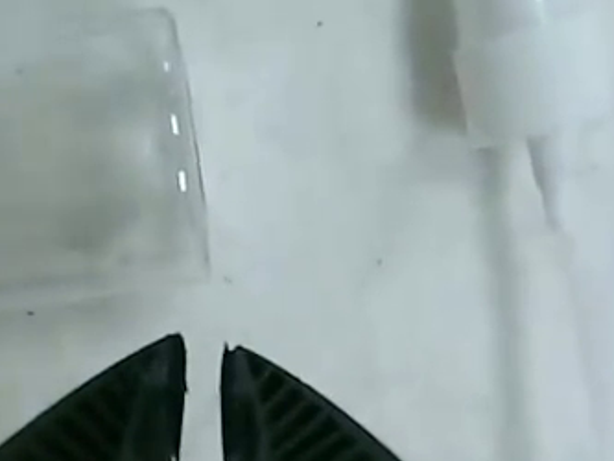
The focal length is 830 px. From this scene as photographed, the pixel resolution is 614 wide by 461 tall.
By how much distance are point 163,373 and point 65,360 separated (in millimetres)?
41

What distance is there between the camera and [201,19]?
0.505 ft

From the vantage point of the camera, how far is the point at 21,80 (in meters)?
0.150

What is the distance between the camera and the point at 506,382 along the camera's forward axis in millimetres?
170

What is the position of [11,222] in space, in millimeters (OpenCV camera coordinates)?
(-55, -2, 151)

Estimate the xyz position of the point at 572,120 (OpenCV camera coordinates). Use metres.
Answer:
(0.049, -0.020, 0.160)

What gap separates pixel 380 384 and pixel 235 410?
4.9 centimetres

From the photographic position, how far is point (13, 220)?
5.96 inches

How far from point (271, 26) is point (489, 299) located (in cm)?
6.8

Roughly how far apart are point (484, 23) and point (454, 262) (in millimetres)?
45

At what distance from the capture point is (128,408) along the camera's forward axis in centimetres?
11.7

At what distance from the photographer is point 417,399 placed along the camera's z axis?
0.168m

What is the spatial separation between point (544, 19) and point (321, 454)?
0.093m

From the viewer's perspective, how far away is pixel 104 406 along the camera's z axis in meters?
0.117

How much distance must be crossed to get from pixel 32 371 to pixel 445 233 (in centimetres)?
8.5

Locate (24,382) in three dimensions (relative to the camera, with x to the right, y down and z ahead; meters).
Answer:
(-0.055, 0.030, 0.157)

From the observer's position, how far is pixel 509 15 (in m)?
0.158

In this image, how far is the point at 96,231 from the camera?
0.505ft
